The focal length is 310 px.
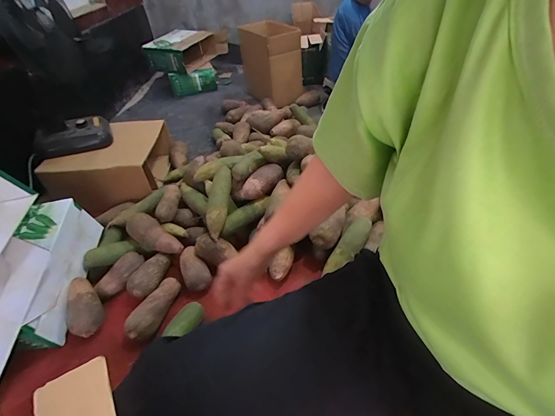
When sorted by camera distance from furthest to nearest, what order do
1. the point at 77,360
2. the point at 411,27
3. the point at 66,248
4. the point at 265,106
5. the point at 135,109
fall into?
the point at 135,109
the point at 265,106
the point at 66,248
the point at 77,360
the point at 411,27

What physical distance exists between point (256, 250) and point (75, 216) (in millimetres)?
647

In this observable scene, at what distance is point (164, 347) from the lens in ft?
1.084

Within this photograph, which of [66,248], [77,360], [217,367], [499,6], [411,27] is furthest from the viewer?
[66,248]

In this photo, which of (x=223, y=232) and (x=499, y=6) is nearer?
(x=499, y=6)

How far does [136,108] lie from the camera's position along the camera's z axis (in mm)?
1752

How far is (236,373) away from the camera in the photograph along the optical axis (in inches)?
12.98

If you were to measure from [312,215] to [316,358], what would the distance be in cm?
19.9

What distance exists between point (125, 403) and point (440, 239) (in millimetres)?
313

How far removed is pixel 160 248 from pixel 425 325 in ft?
2.474

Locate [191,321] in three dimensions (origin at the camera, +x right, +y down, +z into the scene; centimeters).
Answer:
(-19.9, 26.1, 71.4)

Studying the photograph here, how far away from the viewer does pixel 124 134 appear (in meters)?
1.215

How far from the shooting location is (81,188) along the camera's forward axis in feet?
3.462

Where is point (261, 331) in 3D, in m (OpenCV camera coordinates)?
(-0.018, 0.140, 0.351)

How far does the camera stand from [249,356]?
0.339 meters

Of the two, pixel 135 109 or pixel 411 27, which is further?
pixel 135 109

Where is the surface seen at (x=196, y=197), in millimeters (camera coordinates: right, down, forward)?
(-253, -33, 967)

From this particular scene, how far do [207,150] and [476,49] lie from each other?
1.305m

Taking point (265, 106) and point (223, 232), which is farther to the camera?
point (265, 106)

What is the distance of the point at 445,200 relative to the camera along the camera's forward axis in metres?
0.199

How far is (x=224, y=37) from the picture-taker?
2.086 metres

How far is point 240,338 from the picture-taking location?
1.132 ft

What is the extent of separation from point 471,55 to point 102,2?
204.2 centimetres
